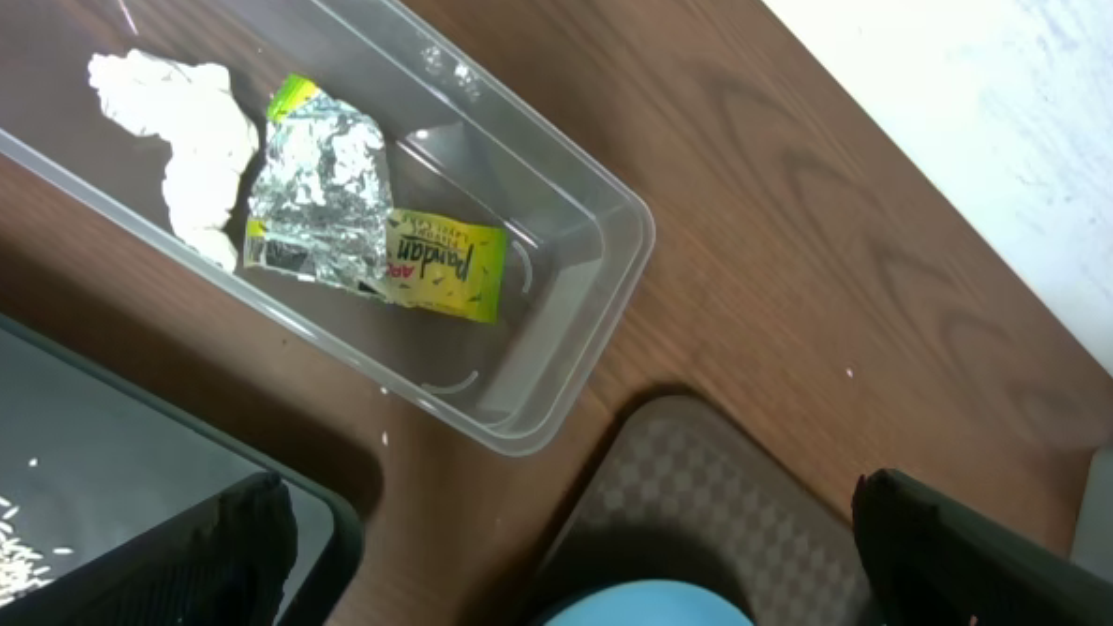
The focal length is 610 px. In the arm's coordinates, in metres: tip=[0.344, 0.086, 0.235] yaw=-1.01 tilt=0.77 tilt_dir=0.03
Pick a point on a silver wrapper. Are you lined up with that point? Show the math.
Silver wrapper: pixel (323, 186)
Going straight down, the gripper lands at: (358, 435)
Offset right in the picture ≈ -0.029 m
Offset up in the picture ≈ 0.117 m
Picture right, in the arm's axes = (cos(yaw), sin(yaw)) = (cos(-1.01), sin(-1.01)) = (0.532, -0.847)
Picture up, in the arm's axes = (-sin(yaw), cos(yaw)) = (0.847, 0.532)
Move = offset right × picture right + offset up × picture up = -0.029 × (0.532, -0.847) + 0.117 × (0.847, 0.532) = (0.084, 0.087) m
Goal = tip + move = (0.344, 0.086) + (0.084, 0.087) = (0.428, 0.173) m
Length of the move = √(0.084² + 0.087²) = 0.121 m
Lined up (within 0.02 m)? 0.121 ≥ 0.02, so no
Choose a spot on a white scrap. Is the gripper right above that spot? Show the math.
White scrap: pixel (163, 98)
Going straight down, the gripper lands at: (358, 435)
Offset right in the picture ≈ -0.096 m
Offset up in the picture ≈ 0.146 m
Picture right, in the arm's axes = (cos(yaw), sin(yaw)) = (cos(-1.01), sin(-1.01)) = (0.532, -0.847)
Picture up, in the arm's axes = (-sin(yaw), cos(yaw)) = (0.847, 0.532)
Move = offset right × picture right + offset up × picture up = -0.096 × (0.532, -0.847) + 0.146 × (0.847, 0.532) = (0.073, 0.159) m
Goal = tip + move = (0.344, 0.086) + (0.073, 0.159) = (0.417, 0.245) m
Length of the move = √(0.073² + 0.159²) = 0.175 m
Lined up (within 0.02 m)? 0.175 ≥ 0.02, so no
